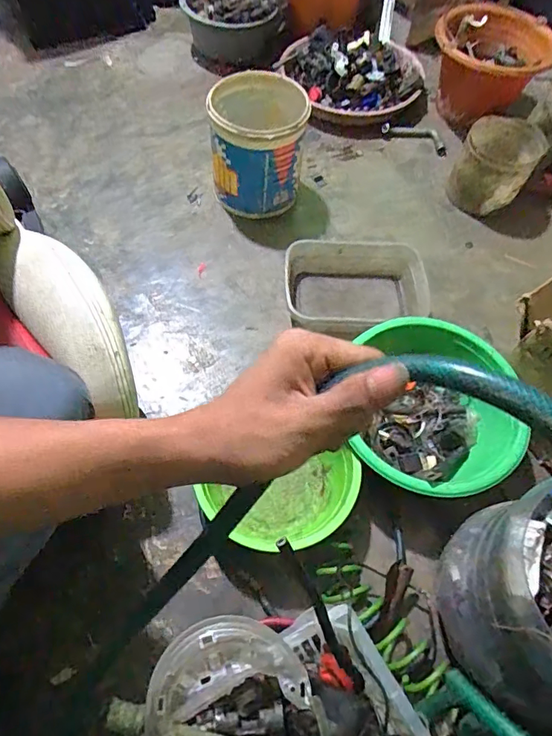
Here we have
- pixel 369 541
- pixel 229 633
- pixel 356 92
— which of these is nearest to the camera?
pixel 229 633

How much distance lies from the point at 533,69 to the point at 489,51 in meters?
0.103

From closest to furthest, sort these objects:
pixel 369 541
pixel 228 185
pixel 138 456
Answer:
pixel 138 456 → pixel 369 541 → pixel 228 185

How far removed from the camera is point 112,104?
3.612 feet

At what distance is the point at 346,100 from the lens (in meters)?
1.100

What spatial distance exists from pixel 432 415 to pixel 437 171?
655 millimetres

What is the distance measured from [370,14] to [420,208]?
29.35 inches

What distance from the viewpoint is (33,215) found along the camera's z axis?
0.741m

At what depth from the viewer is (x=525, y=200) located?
3.226ft

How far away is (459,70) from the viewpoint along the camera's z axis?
1112 mm

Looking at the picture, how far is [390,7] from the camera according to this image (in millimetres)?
1065

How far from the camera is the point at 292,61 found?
3.911 feet

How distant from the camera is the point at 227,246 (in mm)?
917

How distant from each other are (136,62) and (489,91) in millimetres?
816

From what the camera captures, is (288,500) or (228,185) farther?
(228,185)

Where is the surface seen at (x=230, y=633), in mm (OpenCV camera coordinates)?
(-44, 256, 443)

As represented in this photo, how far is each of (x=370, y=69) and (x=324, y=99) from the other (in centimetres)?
12.0

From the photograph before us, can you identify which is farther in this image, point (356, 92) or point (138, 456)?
point (356, 92)

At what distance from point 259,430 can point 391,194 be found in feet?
2.958

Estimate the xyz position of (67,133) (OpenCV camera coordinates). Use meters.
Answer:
(-0.456, -0.512, 1.037)

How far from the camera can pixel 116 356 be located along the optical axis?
0.561 meters

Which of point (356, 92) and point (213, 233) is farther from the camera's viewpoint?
point (356, 92)

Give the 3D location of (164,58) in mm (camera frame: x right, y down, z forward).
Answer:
(-266, -733, 1138)
